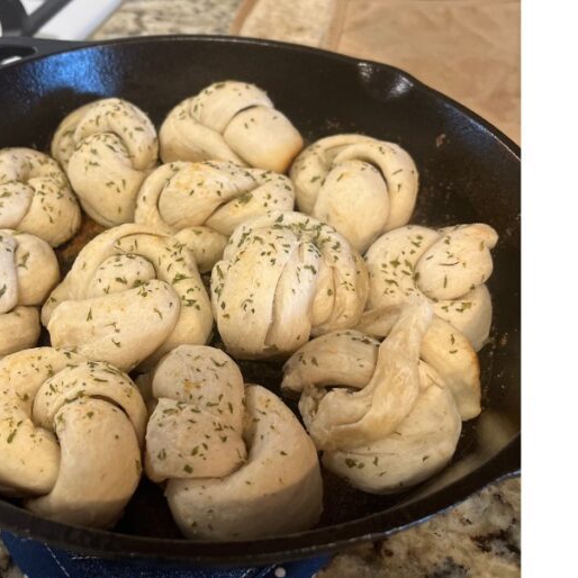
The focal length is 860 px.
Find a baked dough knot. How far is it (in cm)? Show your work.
Pixel: (386, 398)
Edges: (312, 436), (471, 352)
Size in the image = √((471 - 312)² + (436 - 352)²) = 180 px
Actual size ≈ 7.1 cm
Distance = focal length × actual size / size in the image = 860 × 7.1 / 180 = 33.9 cm
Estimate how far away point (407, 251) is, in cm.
39.7
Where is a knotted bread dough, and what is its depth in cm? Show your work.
Pixel: (227, 451)
Edges: (160, 361), (289, 531)
Size in the image = √((289 - 160)² + (531 - 361)²) = 213 px
Actual size ≈ 7.7 cm
Distance = focal length × actual size / size in the image = 860 × 7.7 / 213 = 31.1 cm
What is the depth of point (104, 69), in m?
0.483
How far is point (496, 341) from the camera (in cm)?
39.4
